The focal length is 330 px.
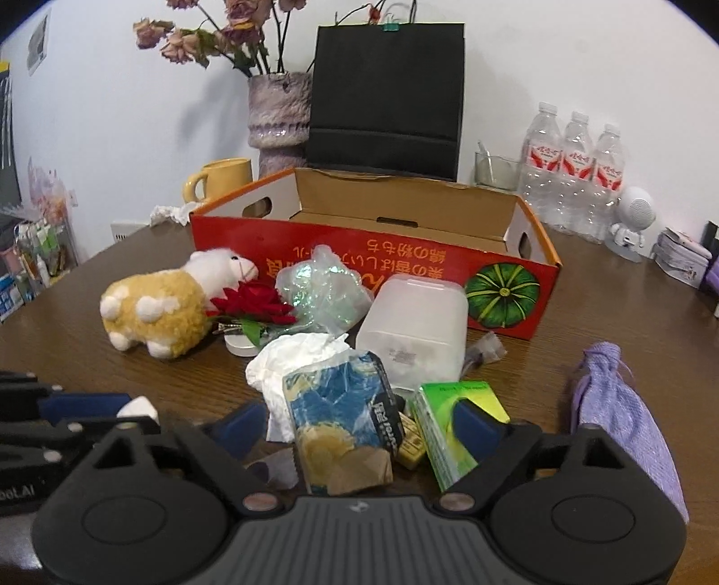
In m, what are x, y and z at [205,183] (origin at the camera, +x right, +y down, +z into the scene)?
(-0.275, -0.250, 0.512)

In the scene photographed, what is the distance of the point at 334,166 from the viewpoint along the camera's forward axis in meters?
0.53

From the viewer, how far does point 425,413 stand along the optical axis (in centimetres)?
16.4

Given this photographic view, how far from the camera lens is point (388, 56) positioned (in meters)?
0.40

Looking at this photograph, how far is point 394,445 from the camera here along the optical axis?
153 mm

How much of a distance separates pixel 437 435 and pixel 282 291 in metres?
0.14

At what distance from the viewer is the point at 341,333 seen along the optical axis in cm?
22.9

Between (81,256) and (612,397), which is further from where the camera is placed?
(81,256)

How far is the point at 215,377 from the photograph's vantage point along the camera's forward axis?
0.699ft

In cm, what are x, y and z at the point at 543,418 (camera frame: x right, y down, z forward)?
(12.1, 6.2, 19.0)

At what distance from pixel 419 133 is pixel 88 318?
0.51 metres

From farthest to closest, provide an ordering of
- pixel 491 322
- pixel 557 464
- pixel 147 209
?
pixel 147 209 → pixel 491 322 → pixel 557 464

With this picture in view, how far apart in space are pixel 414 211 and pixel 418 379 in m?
0.31

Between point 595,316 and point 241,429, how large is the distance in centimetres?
34.7

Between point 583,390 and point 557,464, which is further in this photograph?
point 583,390

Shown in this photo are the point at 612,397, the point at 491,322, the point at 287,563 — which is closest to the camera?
the point at 287,563

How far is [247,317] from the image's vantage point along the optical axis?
0.21 m

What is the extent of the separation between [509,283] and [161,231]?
0.50 m

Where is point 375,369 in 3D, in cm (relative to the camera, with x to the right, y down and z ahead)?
(0.8, 2.2, 16.1)

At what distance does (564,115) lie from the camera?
1.393 ft

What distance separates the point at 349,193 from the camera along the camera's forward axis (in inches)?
17.74

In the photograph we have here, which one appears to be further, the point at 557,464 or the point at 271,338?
the point at 271,338

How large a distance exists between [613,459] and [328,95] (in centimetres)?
58.6
